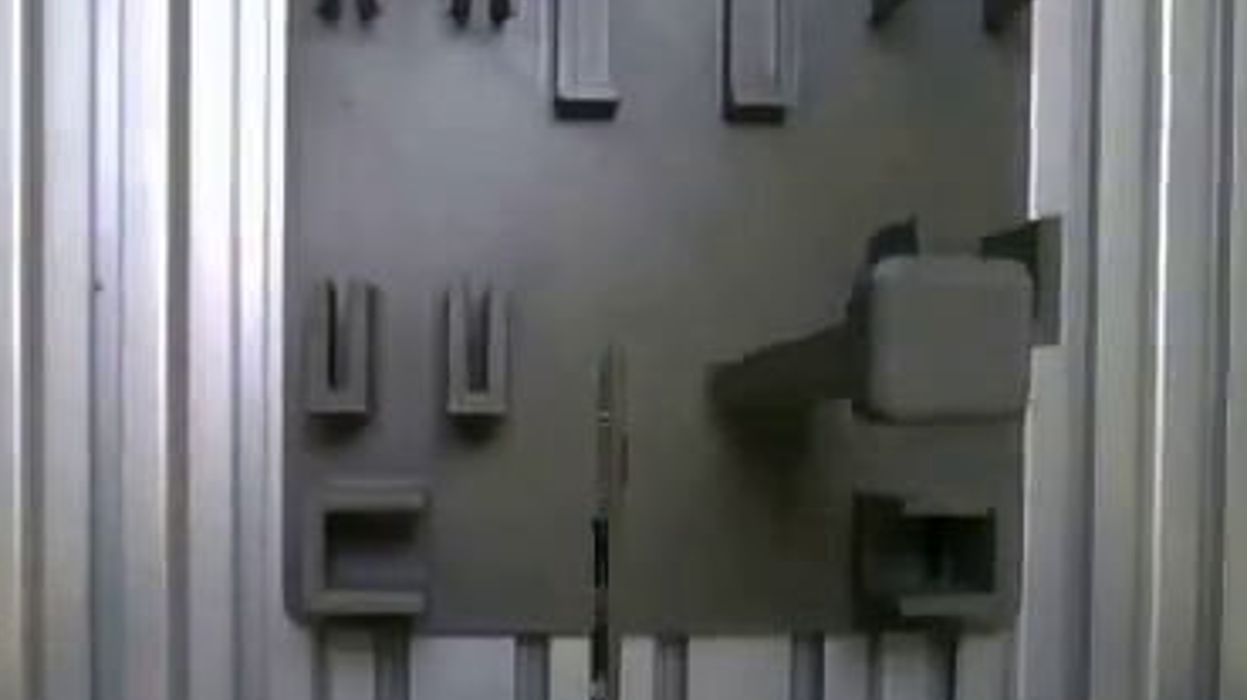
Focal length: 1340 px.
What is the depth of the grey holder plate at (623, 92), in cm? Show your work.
Real size ≈ 19.9 cm
Opposite edges: (289, 234), (1053, 243)
Size in pixels = √((1053 - 289)² + (243 - 234)²) = 764 px
Distance from the camera = focal length × real size / size in pixels = 1340 × 19.9 / 764 = 34.9 cm
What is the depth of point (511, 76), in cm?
36.1
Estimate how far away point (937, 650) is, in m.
0.379
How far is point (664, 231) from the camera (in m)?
0.365
